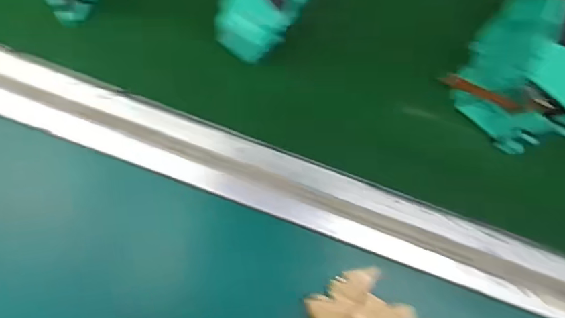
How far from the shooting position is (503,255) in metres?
0.35

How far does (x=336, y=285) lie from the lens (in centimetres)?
32.6

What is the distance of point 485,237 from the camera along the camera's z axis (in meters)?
0.35

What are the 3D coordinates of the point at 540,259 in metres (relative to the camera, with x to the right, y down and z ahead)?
(0.150, 0.063, 0.350)

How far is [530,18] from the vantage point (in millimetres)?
301

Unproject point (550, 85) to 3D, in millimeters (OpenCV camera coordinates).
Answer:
(122, -33, 282)

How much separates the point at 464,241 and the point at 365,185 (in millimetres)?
67

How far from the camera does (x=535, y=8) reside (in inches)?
11.84

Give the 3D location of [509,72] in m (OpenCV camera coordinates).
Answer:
(0.112, -0.043, 0.303)

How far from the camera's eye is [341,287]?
1.066ft

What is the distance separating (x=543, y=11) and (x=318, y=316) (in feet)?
0.65

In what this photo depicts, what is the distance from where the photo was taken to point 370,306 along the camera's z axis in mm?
328

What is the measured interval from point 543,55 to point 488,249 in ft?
0.40

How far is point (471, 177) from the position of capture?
373 millimetres

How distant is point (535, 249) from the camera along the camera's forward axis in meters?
0.35
